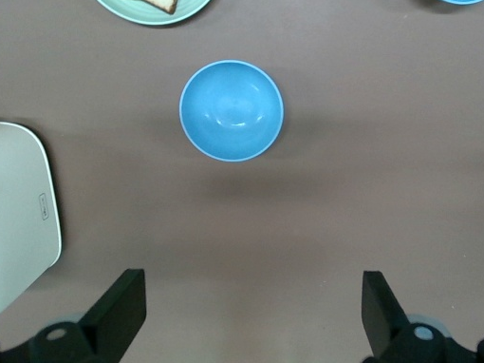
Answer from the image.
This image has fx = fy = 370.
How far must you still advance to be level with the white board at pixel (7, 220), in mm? 268 mm
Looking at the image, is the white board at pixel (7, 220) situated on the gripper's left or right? left
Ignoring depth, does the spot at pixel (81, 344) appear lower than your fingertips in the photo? yes
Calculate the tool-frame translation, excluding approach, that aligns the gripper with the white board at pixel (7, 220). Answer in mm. left by 316 mm / down by 60 mm
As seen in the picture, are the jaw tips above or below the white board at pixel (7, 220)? below
